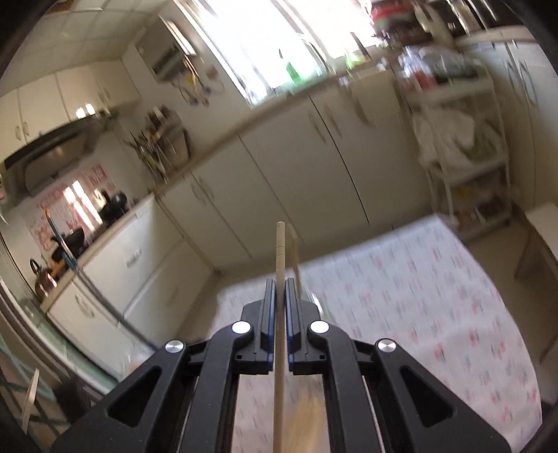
Which has the larger distance to the camera, the spot at pixel (174, 149) or the spot at pixel (140, 337)?
[A] the spot at pixel (140, 337)
[B] the spot at pixel (174, 149)
B
Which is closer to where the photo was taken from, the spot at pixel (240, 331) or the spot at pixel (263, 222)?
[A] the spot at pixel (263, 222)
[B] the spot at pixel (240, 331)
B
Out of the spot at pixel (169, 91) and the spot at pixel (429, 88), which one is the farther away?
[A] the spot at pixel (169, 91)
[B] the spot at pixel (429, 88)
A
